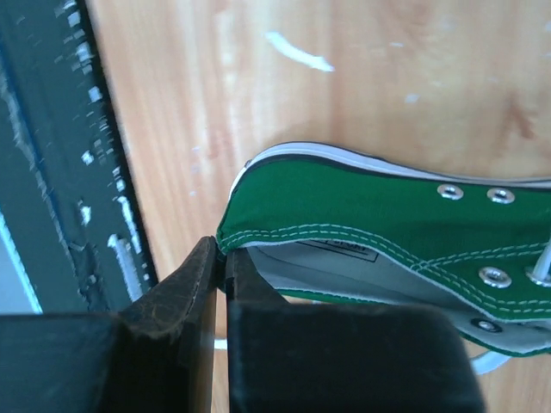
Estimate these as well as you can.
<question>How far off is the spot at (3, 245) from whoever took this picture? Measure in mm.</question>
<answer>279 millimetres</answer>
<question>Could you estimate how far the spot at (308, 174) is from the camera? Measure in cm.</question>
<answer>16.5 centimetres</answer>
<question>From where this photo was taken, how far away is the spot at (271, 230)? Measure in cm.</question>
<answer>14.0 centimetres</answer>
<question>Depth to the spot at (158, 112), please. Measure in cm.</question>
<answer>20.7 centimetres</answer>
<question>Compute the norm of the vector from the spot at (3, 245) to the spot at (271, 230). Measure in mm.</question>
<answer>262 millimetres</answer>
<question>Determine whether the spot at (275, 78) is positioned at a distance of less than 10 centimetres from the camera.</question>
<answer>nope</answer>
